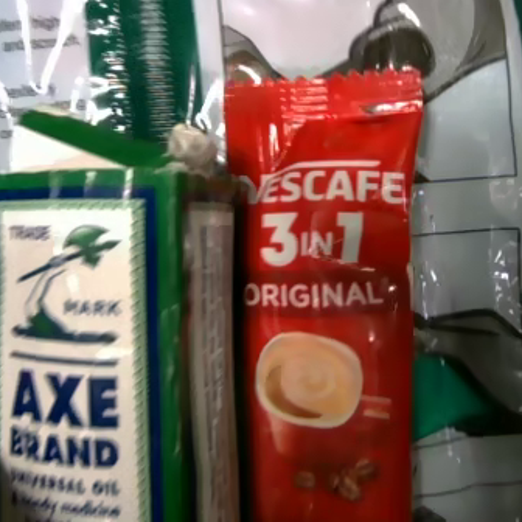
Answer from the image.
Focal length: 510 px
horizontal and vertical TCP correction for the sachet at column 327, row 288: 0 millimetres left / 30 millimetres up
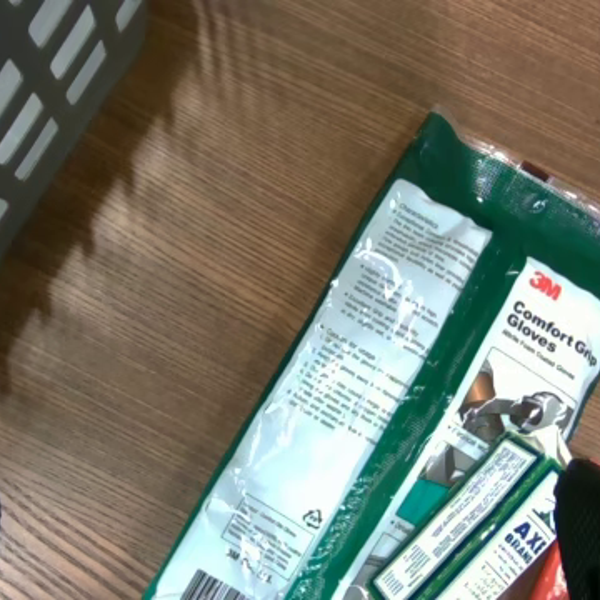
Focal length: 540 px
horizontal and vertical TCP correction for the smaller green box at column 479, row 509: 80 millimetres right / 98 millimetres down
